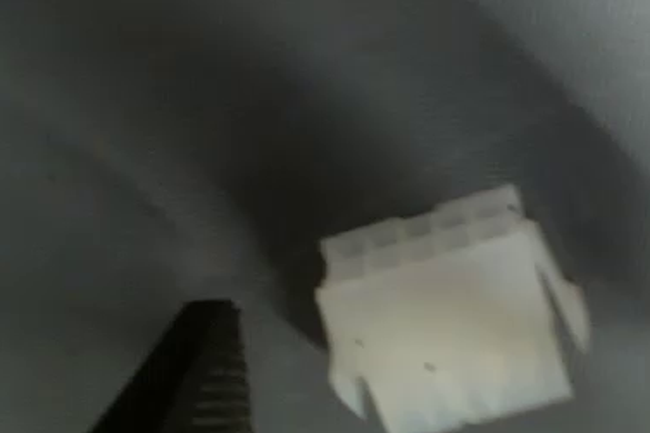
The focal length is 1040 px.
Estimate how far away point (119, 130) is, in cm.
12.0
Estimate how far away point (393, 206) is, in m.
0.126
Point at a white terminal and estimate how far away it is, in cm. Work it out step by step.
Position in the image: (433, 304)
Opposite edges: (331, 349), (570, 283)
Apparent span = √((570 - 331)² + (349 - 283)²) = 248 px
True span ≈ 3.0 cm
Distance = focal length · true span / apparent span = 1040 · 3.0 / 248 = 12.6 cm
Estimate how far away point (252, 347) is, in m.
0.135
